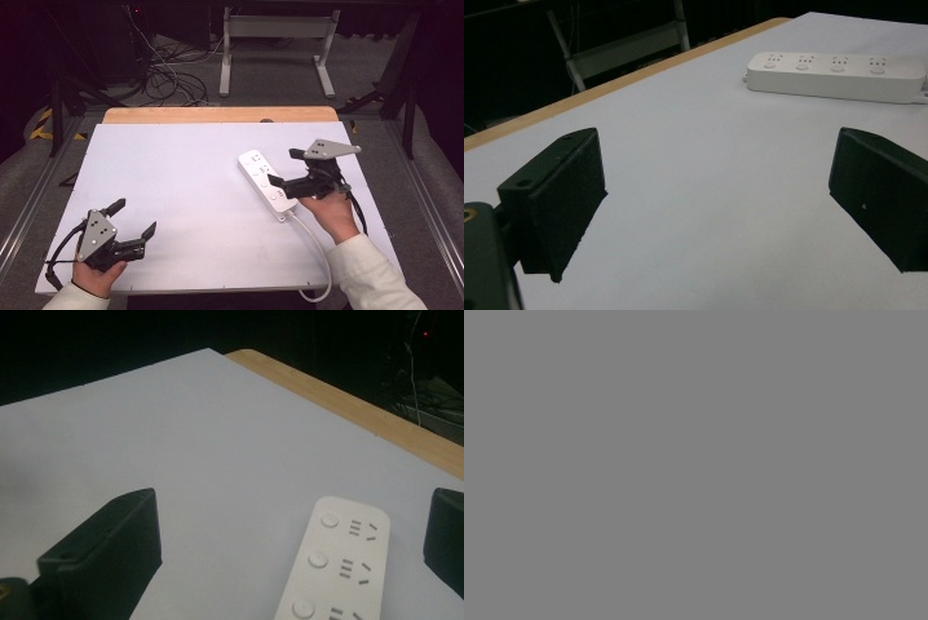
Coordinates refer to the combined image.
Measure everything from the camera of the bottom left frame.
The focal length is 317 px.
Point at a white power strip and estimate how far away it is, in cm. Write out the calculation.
Pixel: (329, 588)
Opposite edges: (290, 576), (383, 587)
Apparent span = √((383 - 290)² + (587 - 576)²) = 94 px
Real span ≈ 6.7 cm
Depth = focal length · real span / apparent span = 317 · 6.7 / 94 = 22.6 cm
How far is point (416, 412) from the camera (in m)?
1.886
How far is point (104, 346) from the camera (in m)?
0.575
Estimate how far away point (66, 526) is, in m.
0.297
